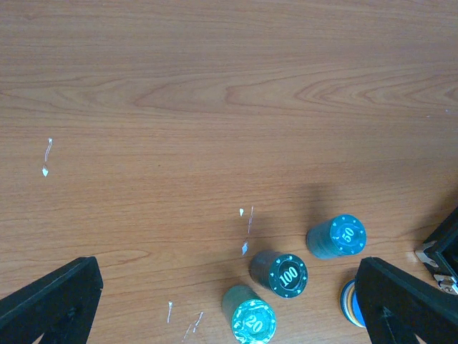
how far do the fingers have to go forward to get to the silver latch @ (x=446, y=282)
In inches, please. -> 6.4 inches
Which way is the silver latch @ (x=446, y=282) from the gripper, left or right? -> Right
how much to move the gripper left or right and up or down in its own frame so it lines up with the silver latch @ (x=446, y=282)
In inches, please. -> 9.7 inches to the right, 6.8 inches down
